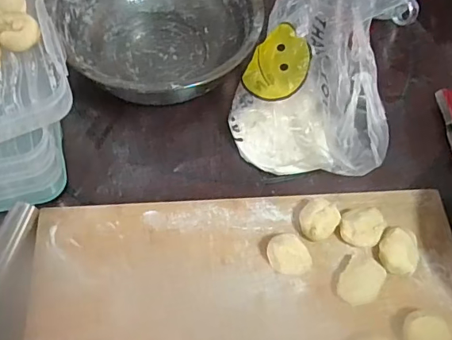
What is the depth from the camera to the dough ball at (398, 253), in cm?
55.1
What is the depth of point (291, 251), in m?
0.521
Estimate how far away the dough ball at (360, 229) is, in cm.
56.1
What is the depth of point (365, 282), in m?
0.524
